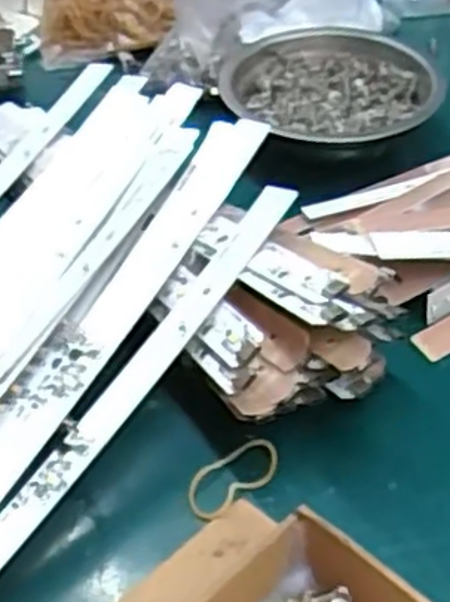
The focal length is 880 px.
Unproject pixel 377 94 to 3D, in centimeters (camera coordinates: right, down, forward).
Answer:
(9.2, -12.4, 52.8)

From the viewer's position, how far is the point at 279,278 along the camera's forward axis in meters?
0.345

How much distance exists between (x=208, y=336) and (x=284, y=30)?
0.943ft

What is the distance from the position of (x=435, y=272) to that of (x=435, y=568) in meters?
0.144

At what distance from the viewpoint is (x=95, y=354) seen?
0.353 metres

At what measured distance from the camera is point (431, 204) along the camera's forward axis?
43.0 cm

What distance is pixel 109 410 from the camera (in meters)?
0.335

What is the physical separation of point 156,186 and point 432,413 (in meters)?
0.160

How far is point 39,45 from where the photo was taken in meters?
0.626

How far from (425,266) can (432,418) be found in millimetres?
74

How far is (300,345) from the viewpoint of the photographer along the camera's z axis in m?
0.342

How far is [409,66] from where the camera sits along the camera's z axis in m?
0.532

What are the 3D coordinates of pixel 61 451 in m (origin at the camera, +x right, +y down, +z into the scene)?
(-0.060, 0.055, 0.326)

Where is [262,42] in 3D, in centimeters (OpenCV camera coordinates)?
(2.4, -16.1, 55.2)

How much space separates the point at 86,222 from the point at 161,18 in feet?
0.853

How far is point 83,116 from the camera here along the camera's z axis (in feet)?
1.576

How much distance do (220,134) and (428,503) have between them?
0.636 ft

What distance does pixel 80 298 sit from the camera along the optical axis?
372mm
